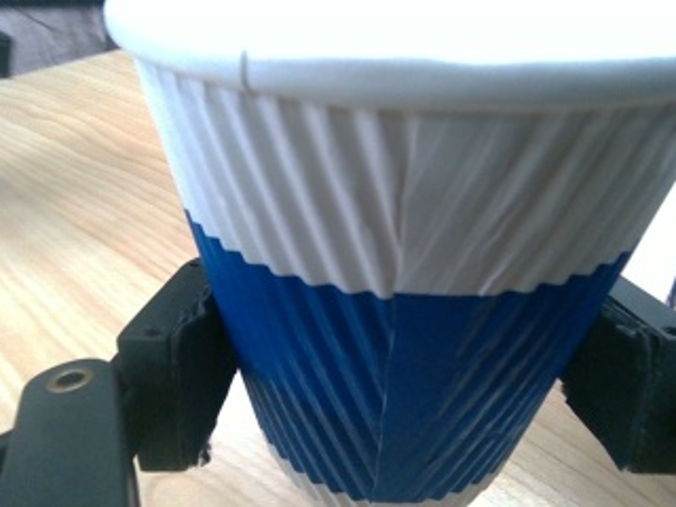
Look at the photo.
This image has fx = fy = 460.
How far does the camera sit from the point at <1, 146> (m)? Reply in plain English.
The point at <1, 146> lies at roughly 0.339m from the camera.
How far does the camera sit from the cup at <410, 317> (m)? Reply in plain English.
The cup at <410, 317> lies at roughly 0.052m from the camera.
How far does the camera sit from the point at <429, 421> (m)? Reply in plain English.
The point at <429, 421> lies at roughly 0.063m from the camera.
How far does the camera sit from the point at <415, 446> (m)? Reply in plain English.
The point at <415, 446> lies at roughly 0.066m from the camera.
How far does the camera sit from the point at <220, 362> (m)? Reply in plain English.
The point at <220, 362> lies at roughly 0.080m from the camera.
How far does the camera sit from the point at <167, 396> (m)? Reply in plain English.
The point at <167, 396> lies at roughly 0.067m from the camera.
